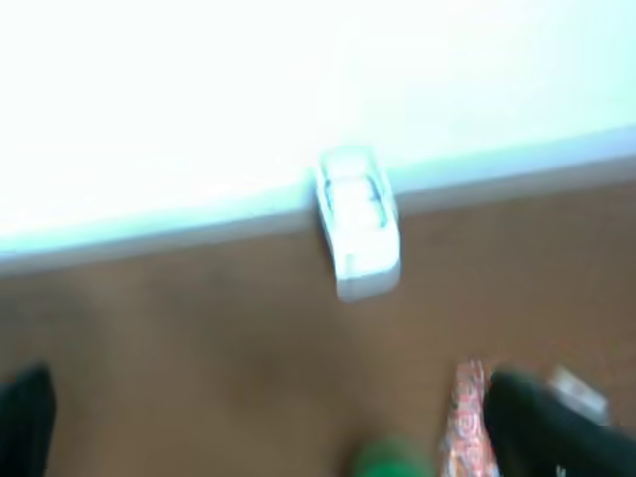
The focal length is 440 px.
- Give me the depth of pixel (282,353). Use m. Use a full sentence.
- Pixel (282,353) is at a depth of 0.510 m.
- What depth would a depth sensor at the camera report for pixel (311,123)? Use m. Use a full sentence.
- Pixel (311,123) has a depth from the camera of 0.561 m.
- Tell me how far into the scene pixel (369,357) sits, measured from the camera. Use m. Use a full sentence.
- The distance between the lens and pixel (369,357) is 0.512 m.
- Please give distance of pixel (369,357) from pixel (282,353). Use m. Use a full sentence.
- In the real scene, pixel (369,357) and pixel (282,353) are separated by 0.101 m, point to point.
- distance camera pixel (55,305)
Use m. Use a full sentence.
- From the viewpoint of this photo, pixel (55,305) is 0.539 m away.
